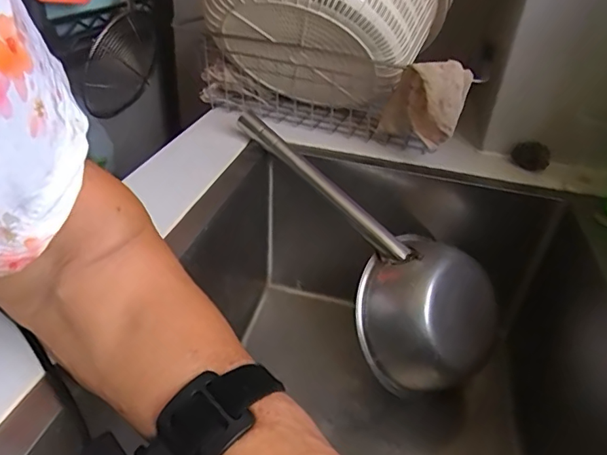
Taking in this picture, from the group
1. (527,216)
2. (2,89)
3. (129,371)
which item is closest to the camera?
(2,89)

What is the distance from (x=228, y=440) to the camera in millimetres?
216

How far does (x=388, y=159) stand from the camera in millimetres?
604

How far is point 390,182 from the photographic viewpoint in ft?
2.084

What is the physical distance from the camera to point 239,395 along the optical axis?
0.229m

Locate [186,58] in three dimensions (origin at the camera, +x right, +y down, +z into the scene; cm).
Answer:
(-20.9, -30.2, 88.4)

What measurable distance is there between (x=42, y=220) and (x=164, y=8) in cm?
75.5

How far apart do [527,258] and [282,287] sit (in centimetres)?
32.6

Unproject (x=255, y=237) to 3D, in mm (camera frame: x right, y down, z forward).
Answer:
(-63, 13, 647)

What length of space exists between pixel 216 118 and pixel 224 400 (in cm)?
52.3

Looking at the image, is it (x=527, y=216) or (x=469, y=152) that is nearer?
(x=527, y=216)

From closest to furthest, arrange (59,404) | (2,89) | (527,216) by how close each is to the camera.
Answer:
(2,89) → (59,404) → (527,216)

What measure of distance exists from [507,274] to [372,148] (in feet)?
0.805

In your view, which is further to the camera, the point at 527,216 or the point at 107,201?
the point at 527,216

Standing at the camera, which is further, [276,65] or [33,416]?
[276,65]

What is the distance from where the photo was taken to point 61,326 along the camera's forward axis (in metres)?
0.268

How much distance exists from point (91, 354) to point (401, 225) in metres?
0.439

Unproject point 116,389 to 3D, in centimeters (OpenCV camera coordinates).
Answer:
(-9.5, 8.2, 25.2)

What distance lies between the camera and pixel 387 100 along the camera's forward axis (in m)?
0.602

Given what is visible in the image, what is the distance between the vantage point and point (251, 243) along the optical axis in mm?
652

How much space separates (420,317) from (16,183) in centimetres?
38.2

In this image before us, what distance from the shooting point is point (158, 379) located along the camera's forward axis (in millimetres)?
239

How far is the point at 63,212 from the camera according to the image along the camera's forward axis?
0.216 metres
